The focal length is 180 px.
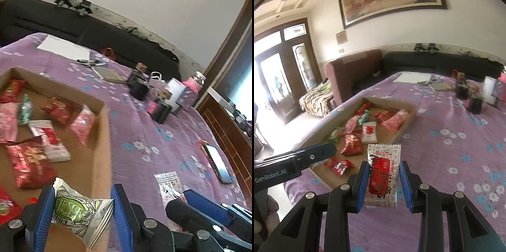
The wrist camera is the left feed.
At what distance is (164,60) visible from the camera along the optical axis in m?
1.709

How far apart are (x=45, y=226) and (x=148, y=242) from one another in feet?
0.169

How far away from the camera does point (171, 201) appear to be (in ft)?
0.458

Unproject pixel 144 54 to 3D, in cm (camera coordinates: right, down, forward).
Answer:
(19.6, -66.5, 163.0)

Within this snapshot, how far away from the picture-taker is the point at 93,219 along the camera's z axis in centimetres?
10.2

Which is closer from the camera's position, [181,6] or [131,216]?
[131,216]

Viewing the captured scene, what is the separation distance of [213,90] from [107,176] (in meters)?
1.603

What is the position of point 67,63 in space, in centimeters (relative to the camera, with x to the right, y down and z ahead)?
(-17.4, -20.1, 52.7)

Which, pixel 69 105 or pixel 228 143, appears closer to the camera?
pixel 69 105

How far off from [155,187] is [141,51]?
153.2cm

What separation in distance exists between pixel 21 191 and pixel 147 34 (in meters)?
1.872

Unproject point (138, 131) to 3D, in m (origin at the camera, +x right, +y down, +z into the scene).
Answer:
(0.030, 0.012, 0.425)

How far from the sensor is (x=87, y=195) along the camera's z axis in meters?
0.220

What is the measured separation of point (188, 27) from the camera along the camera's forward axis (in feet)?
5.521

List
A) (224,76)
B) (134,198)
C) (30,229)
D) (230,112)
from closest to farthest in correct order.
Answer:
(30,229) → (134,198) → (230,112) → (224,76)

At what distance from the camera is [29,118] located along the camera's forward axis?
25.4 cm

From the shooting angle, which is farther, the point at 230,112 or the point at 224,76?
the point at 224,76

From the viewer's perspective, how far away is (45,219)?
7.8cm

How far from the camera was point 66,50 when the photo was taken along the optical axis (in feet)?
1.982

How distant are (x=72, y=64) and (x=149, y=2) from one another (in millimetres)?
1487

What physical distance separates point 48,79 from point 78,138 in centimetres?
13.3

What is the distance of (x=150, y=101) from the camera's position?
624 millimetres

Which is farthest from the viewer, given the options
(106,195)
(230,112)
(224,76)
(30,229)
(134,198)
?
(224,76)
